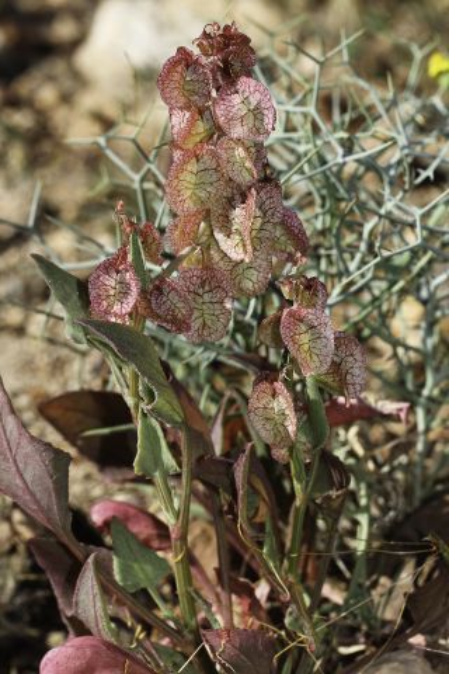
[request] Could you tell me the width of the reddish leaf @ 93,417 in mm? A rough figure will do.
[reply] 17
